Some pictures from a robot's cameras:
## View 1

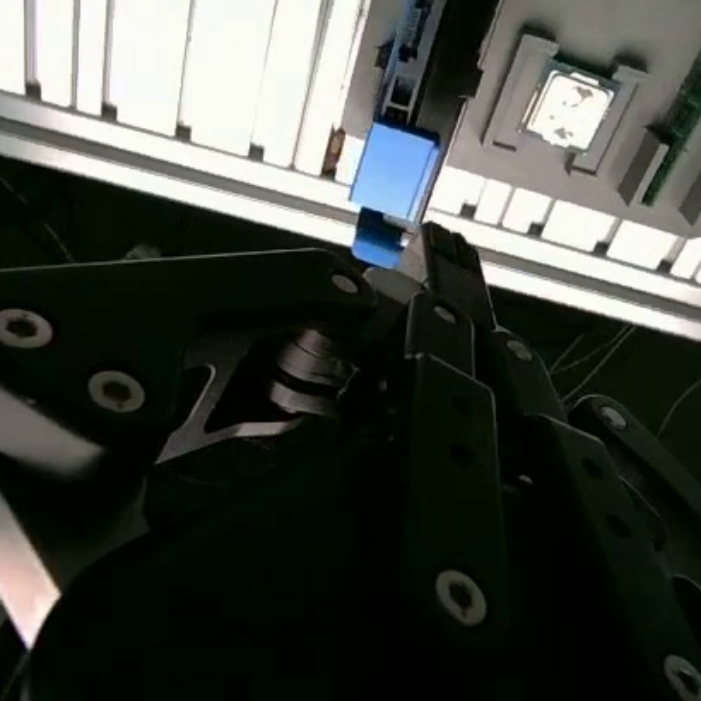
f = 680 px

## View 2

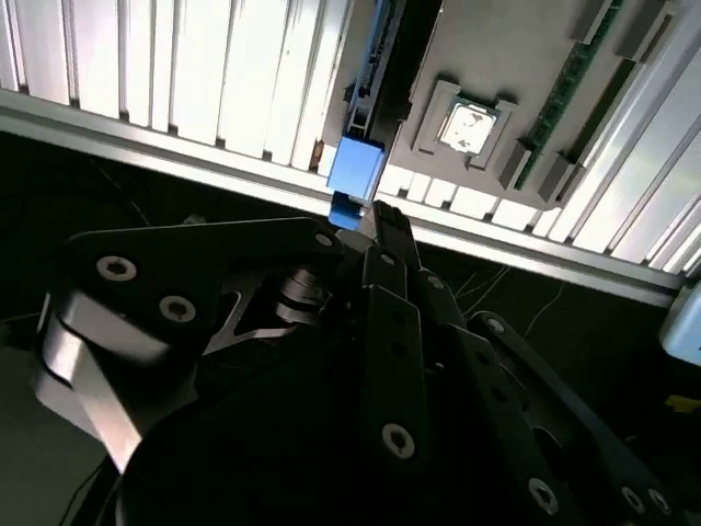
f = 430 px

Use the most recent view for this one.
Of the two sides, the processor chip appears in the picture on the right.
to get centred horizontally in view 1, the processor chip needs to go left.
